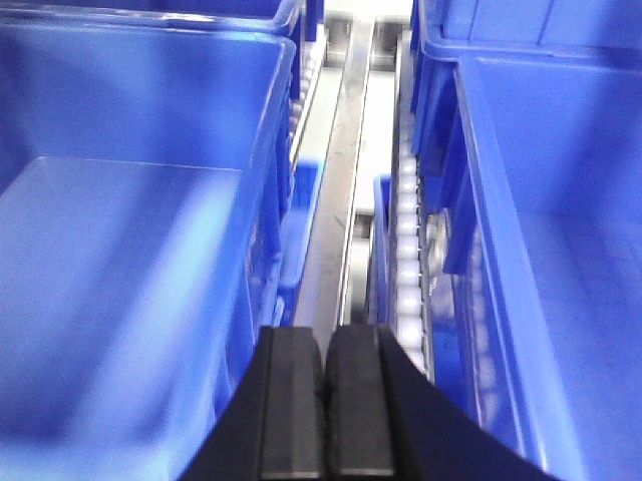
* **the point at (185, 336) depth:** 41.1 cm
* **straight-line distance the point at (55, 269) to the point at (176, 35):** 24.8 cm
* **front-most of the point at (176, 35), the point at (461, 443):** the point at (461, 443)
* **excess range of the point at (55, 269) relative to the point at (75, 460):** 27.6 cm
